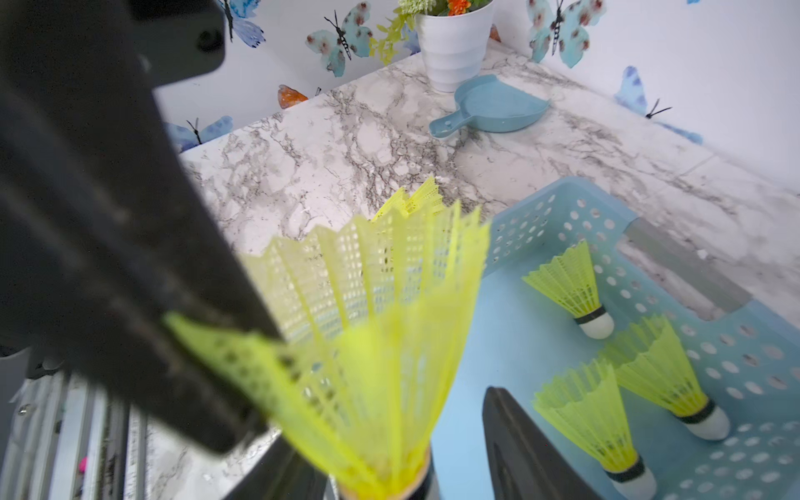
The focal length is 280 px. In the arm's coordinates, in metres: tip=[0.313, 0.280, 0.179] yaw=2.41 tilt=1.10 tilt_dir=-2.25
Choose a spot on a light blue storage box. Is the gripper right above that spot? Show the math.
Light blue storage box: pixel (526, 342)
Going straight down, the gripper lands at: (424, 444)
Offset right in the image: about 0.099 m
Offset up in the image: about 0.075 m
Image right, in the arm's axes = (cos(yaw), sin(yaw)) = (cos(2.41), sin(2.41)) = (-0.744, 0.668)
Image up, in the arm's axes = (-sin(yaw), cos(yaw)) = (-0.668, -0.744)
Move = offset right * image right + offset up * image up = 0.099 * (-0.744, 0.668) + 0.075 * (-0.668, -0.744) = (-0.124, 0.010) m
Goal = tip + move = (0.313, 0.280) + (-0.124, 0.010) = (0.189, 0.290) m
Distance to move = sqrt((-0.124)^2 + 0.010^2) = 0.124 m
Lined up (within 0.02 m)? 0.124 >= 0.02, so no
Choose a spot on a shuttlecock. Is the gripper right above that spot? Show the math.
Shuttlecock: pixel (646, 355)
Going straight down, the gripper lands at: (424, 444)
Offset right in the image: about 0.163 m
Offset up in the image: about 0.047 m
Image right, in the arm's axes = (cos(yaw), sin(yaw)) = (cos(2.41), sin(2.41)) = (-0.744, 0.668)
Image up, in the arm's axes = (-sin(yaw), cos(yaw)) = (-0.668, -0.744)
Move = offset right * image right + offset up * image up = 0.163 * (-0.744, 0.668) + 0.047 * (-0.668, -0.744) = (-0.153, 0.074) m
Goal = tip + move = (0.313, 0.280) + (-0.153, 0.074) = (0.160, 0.354) m
Distance to move = sqrt((-0.153)^2 + 0.074^2) = 0.170 m
Lined up (within 0.02 m)? 0.170 >= 0.02, so no
